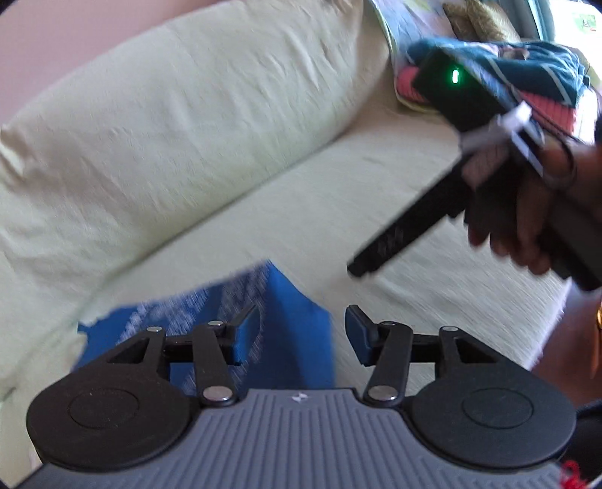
depth of the spot at pixel (231, 334) ... 10.3 centimeters
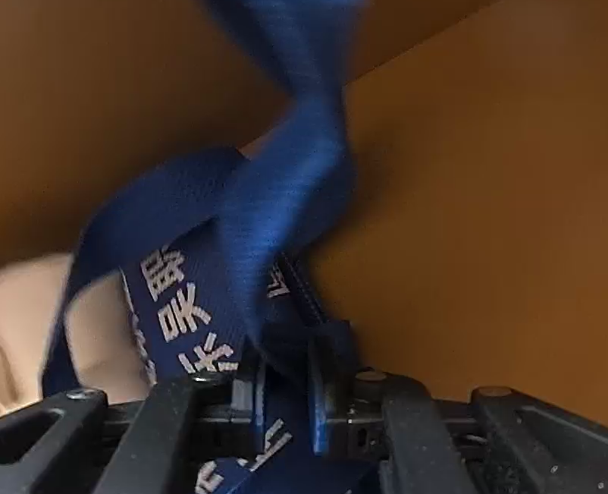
depth of the spot at pixel (361, 84) ... 17.5 centimeters
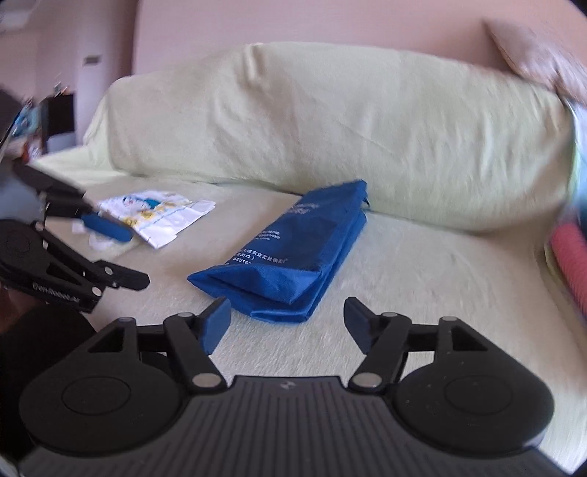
depth of the spot at pixel (292, 419) ... 4.5 centimeters
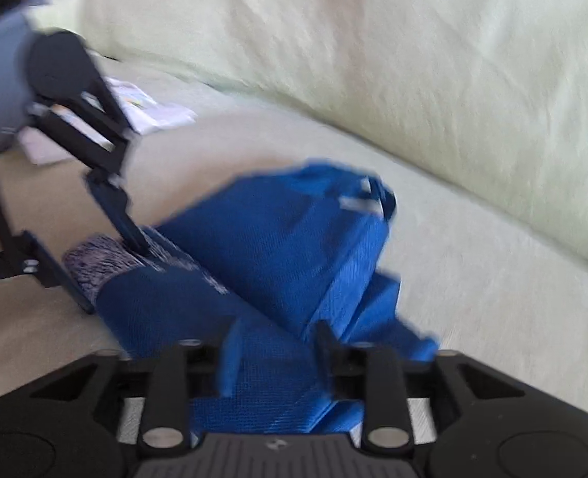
depth of the spot at pixel (508, 391) ... 6.8 centimeters
